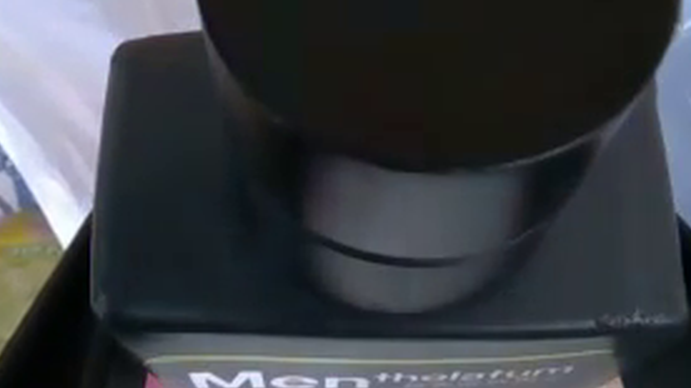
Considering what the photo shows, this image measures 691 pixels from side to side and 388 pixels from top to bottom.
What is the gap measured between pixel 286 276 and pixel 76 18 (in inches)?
5.68

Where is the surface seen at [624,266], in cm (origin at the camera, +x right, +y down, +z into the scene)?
(3.0, 0.8, 8.9)

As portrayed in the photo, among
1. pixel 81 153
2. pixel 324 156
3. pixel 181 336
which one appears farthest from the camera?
pixel 81 153

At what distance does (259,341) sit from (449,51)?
1.64 inches

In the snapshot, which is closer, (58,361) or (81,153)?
(58,361)

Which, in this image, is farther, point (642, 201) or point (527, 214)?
point (642, 201)

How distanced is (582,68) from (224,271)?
4.4 centimetres

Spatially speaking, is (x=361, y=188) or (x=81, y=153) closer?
(x=361, y=188)

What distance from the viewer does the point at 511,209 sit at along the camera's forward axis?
0.065 metres

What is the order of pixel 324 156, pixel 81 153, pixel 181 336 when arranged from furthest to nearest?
pixel 81 153 → pixel 181 336 → pixel 324 156

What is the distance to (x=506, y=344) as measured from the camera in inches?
3.50

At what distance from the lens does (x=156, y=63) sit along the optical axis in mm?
96

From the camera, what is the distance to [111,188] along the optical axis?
0.090 metres

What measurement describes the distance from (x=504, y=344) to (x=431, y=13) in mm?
42

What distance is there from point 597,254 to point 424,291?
0.022 m

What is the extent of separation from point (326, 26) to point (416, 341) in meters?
0.039

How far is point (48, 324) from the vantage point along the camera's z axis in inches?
3.77

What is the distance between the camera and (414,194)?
60mm

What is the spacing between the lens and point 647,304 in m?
0.088

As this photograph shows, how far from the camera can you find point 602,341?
0.293ft

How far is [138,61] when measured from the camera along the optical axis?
97 mm

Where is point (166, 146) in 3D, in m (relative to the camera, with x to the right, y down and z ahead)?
(-0.020, -0.005, 0.092)

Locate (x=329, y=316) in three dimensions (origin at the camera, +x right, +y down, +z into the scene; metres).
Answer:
(-0.002, 0.013, 0.086)
